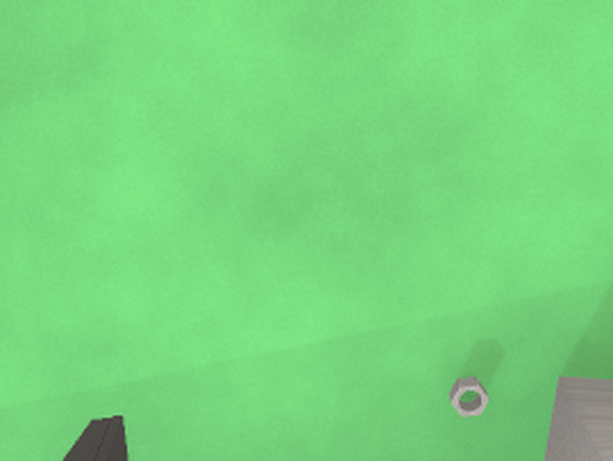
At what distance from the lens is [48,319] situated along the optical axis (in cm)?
25.6

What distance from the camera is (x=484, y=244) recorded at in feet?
0.81

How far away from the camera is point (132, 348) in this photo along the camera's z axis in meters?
0.26

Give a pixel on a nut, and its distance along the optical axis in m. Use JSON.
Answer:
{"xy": [475, 403], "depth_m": 0.262}

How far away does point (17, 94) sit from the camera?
9.20 inches

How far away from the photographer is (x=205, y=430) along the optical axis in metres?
0.27
